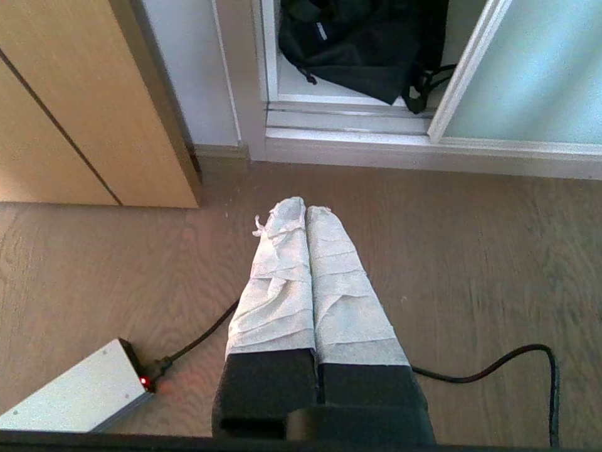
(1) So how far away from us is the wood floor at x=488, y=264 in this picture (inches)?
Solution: 30.5 inches
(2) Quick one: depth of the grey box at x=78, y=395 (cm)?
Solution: 59.5 centimetres
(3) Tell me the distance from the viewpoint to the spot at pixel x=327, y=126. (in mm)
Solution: 821 millimetres
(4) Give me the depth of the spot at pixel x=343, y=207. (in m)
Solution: 0.819 metres
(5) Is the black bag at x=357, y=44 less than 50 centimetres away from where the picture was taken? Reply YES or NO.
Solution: NO
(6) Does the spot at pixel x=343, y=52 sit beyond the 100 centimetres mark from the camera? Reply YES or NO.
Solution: NO
